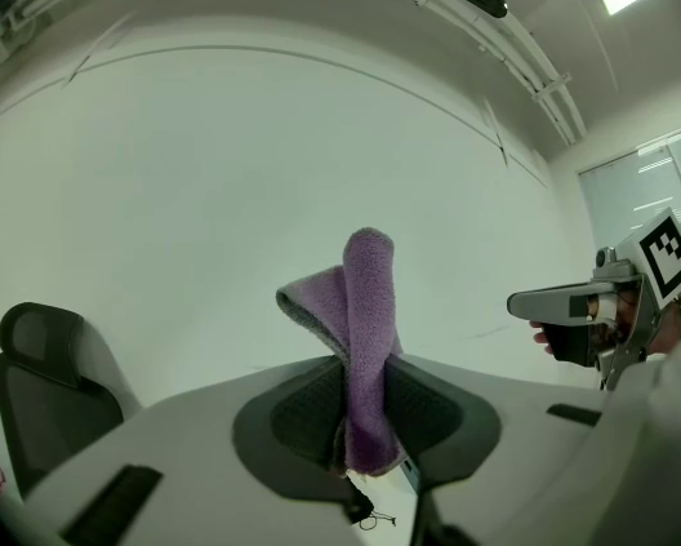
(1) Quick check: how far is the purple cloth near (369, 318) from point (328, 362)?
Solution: Approximately 33mm
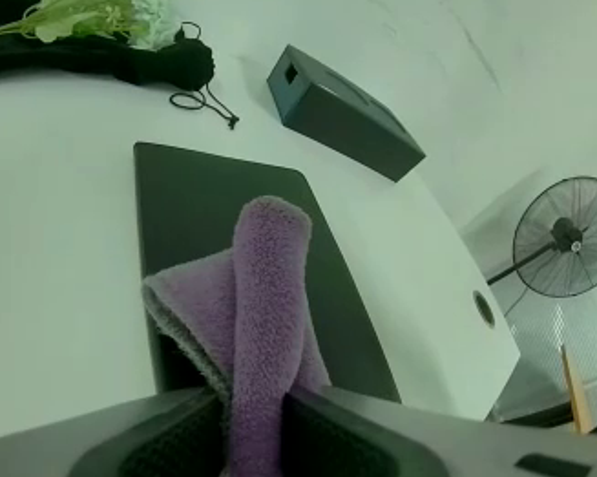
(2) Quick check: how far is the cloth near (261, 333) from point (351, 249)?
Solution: Approximately 186mm
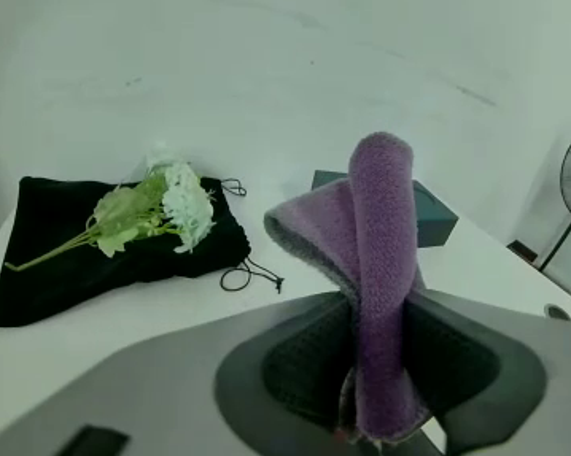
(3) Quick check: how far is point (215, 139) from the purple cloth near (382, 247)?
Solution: Approximately 376mm
